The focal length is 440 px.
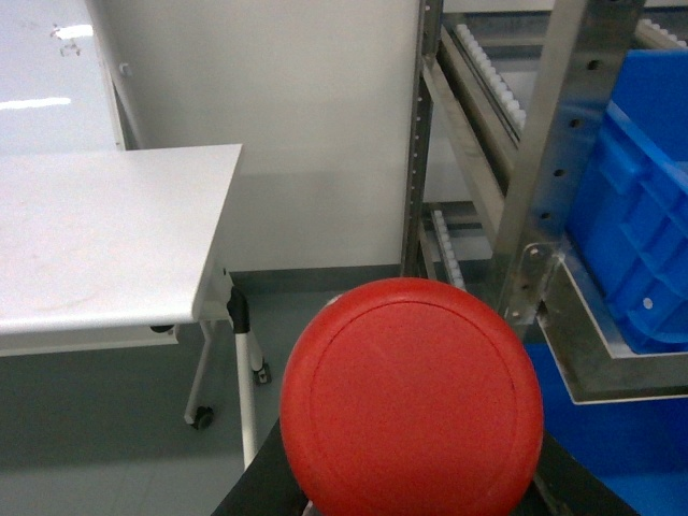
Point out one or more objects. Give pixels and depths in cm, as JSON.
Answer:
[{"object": "red button", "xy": [414, 403], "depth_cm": 6.4}, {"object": "worktop", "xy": [109, 238], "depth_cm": 64.9}]

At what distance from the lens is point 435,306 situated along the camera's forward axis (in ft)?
0.22

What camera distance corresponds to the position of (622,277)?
1.384ft

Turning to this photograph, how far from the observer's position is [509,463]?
0.06 m

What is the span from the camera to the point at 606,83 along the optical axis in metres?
0.37

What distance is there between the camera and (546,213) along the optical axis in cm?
45.9

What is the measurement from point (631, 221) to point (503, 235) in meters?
0.13

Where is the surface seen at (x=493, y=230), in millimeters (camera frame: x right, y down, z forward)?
(180, -51, 567)

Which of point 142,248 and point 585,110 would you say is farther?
point 142,248

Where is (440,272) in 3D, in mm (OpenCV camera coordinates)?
(238, 7, 1230)

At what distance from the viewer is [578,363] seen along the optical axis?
463 millimetres

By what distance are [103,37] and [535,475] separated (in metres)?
1.01

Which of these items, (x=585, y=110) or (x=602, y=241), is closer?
(x=585, y=110)

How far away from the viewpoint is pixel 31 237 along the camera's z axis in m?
0.66

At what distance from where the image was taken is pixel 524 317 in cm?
55.7

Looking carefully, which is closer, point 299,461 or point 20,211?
point 299,461

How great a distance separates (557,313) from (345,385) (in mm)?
500
